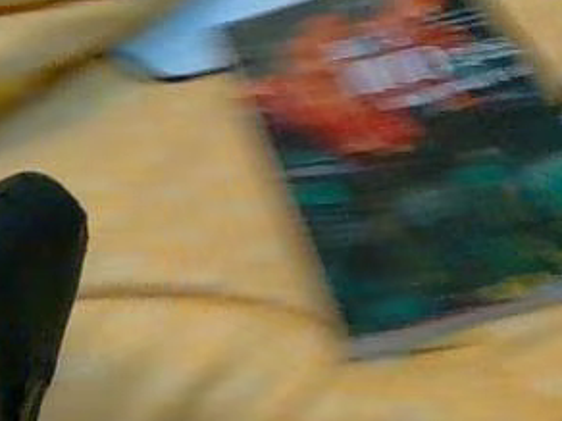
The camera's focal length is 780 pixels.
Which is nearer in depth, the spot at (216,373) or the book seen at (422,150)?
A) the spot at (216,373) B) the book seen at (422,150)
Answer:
A) the spot at (216,373)
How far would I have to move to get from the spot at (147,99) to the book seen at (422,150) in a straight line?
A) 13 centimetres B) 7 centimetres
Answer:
A) 13 centimetres
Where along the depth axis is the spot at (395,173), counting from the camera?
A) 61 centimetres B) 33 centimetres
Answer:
B) 33 centimetres
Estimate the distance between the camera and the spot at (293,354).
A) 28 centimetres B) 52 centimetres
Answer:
A) 28 centimetres
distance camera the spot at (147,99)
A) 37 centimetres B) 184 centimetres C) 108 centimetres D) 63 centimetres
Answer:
A) 37 centimetres
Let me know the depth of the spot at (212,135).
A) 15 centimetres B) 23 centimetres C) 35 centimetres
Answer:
C) 35 centimetres
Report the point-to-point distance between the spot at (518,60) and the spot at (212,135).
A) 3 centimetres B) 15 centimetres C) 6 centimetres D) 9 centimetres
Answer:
B) 15 centimetres
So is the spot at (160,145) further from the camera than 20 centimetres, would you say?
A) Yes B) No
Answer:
A) Yes
